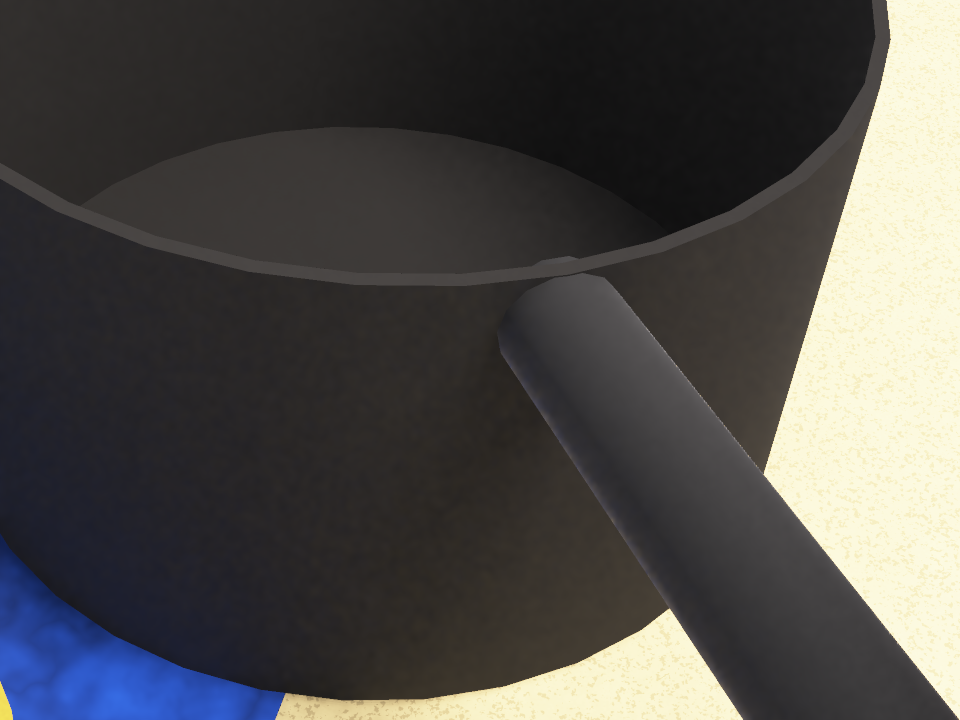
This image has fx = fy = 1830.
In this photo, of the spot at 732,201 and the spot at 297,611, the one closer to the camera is the spot at 297,611.
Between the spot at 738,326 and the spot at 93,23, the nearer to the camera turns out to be the spot at 738,326.
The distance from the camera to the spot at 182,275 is 11.7 inches.
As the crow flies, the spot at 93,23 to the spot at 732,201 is 6.4 inches.
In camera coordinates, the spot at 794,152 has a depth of 16.5 inches.
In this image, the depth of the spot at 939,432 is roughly 17.5 inches.
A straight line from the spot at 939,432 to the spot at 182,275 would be 8.6 inches long.
